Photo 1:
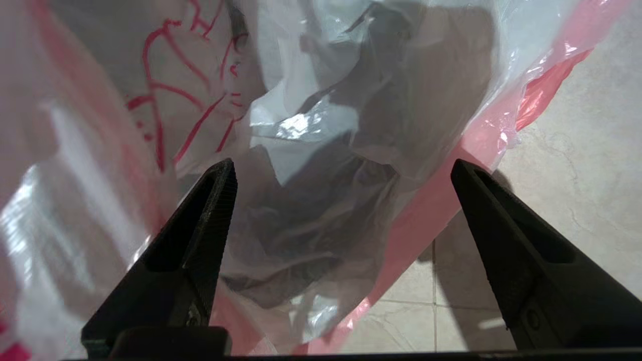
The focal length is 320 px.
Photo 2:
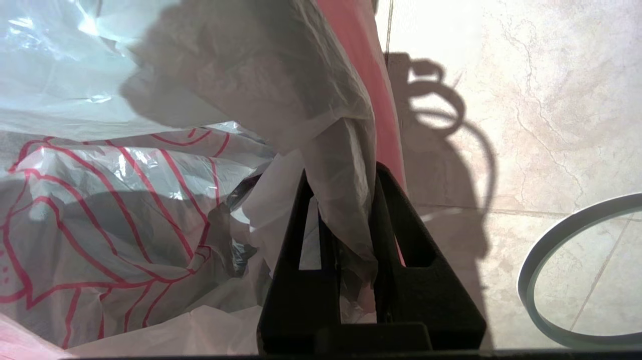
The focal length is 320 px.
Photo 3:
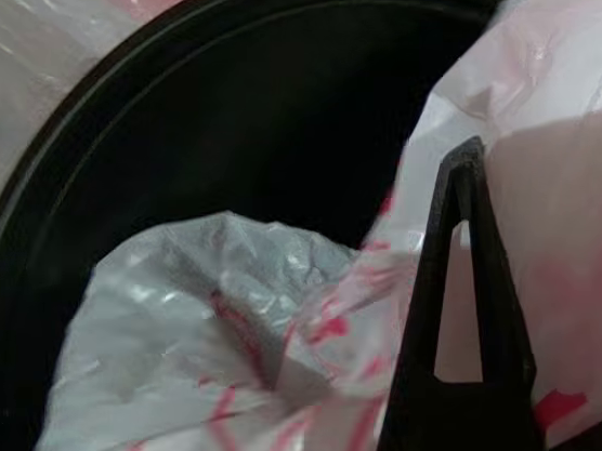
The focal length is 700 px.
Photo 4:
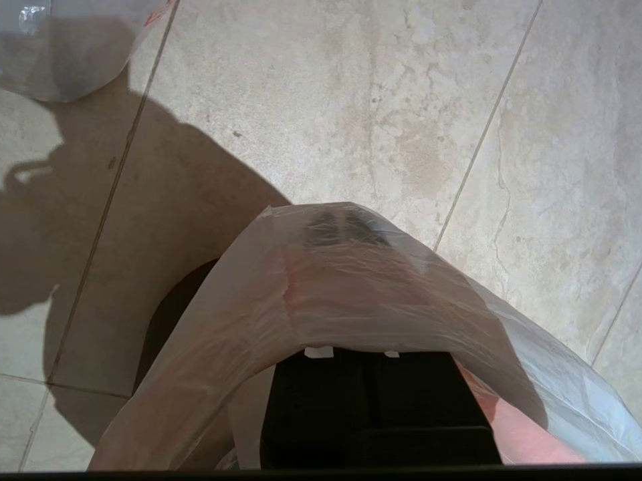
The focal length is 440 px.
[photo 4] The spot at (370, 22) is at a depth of 393 mm.
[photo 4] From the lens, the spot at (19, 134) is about 319 mm away.
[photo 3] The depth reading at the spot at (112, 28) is 287 mm.
